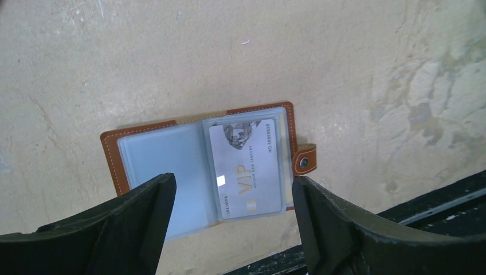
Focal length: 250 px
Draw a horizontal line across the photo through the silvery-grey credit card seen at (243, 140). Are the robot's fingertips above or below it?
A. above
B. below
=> B
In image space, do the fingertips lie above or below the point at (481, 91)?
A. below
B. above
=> A
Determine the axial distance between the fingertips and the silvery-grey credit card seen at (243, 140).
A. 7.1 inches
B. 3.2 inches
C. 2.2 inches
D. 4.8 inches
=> C
